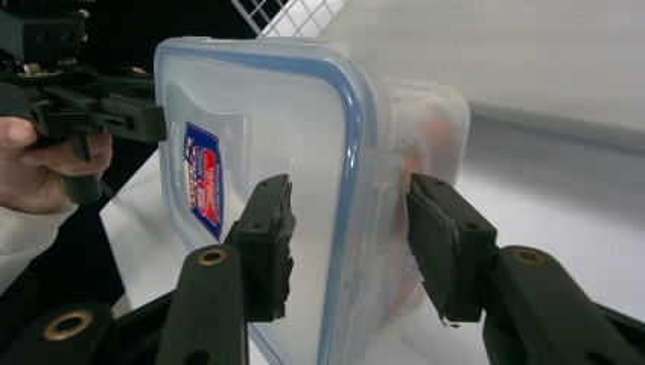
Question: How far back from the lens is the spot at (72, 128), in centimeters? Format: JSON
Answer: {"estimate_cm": 20.6}

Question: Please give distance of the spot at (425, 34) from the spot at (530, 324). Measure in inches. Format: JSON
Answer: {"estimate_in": 12.0}

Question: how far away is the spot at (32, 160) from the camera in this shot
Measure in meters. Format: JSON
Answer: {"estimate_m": 0.239}

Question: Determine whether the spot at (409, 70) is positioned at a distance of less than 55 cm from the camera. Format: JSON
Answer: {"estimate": true}

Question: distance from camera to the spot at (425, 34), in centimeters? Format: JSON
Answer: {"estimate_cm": 30.4}

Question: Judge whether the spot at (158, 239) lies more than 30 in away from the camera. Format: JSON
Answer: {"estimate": false}

